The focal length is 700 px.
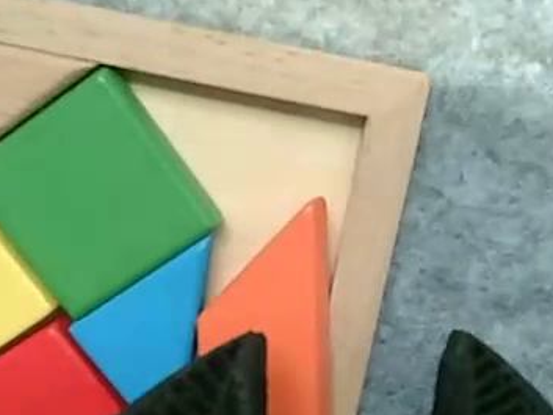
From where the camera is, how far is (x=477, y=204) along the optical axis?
0.138 m

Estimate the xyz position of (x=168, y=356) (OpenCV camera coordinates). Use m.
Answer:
(-0.021, 0.029, 0.140)

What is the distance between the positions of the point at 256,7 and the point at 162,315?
0.202 ft

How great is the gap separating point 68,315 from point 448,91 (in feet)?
0.287

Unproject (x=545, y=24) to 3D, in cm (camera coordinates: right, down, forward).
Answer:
(5.0, -3.4, 13.0)

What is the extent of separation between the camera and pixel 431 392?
0.486 ft

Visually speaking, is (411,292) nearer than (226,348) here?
No

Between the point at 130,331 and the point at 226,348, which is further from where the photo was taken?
the point at 130,331

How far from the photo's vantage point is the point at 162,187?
132 mm

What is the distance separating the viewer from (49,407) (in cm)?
14.5

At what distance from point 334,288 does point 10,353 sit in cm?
6.5

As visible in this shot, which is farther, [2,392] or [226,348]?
[2,392]

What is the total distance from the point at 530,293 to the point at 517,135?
0.107ft

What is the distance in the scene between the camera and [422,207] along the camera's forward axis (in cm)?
14.0

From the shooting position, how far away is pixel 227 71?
0.418 ft

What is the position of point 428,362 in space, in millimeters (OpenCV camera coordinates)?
(32, 33, 147)

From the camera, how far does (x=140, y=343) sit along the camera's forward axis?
140 mm

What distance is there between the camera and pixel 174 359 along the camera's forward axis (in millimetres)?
140

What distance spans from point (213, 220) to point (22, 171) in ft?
0.118

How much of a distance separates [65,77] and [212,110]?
1.06 inches

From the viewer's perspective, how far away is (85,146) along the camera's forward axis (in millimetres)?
132
